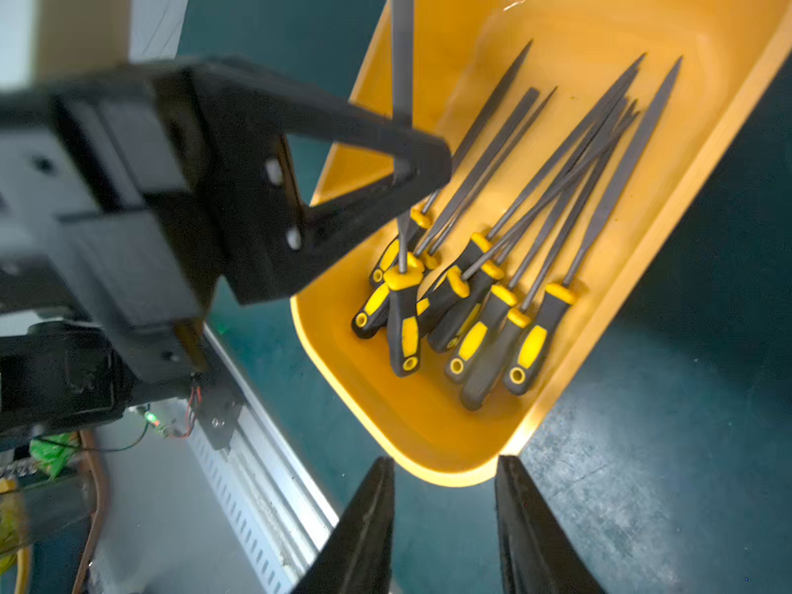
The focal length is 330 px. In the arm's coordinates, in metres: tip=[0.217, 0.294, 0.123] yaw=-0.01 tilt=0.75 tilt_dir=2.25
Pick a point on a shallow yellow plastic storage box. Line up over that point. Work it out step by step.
Shallow yellow plastic storage box: at (732, 38)
Spot straight below the gripper: (526, 408)
Error right in the picture ~ 0.095 m
Error up in the picture ~ 0.165 m
Picture right, in the arm's axes = (cos(yaw), sin(yaw)) = (cos(-0.01), sin(-0.01)) = (1.000, -0.010)
Picture up, in the arm's axes = (-sin(yaw), cos(yaw)) = (0.010, 1.000)
Move = error right * picture right + error up * picture up = 0.095 * (1.000, -0.010) + 0.165 * (0.010, 1.000) = (0.097, 0.164) m
New position = tip + move = (0.217, 0.294) + (0.097, 0.164) = (0.314, 0.458) m
Distance to move = sqrt(0.097**2 + 0.164**2) = 0.191 m
Lined up before the move (within 0.02 m)? 0.191 >= 0.02, so no
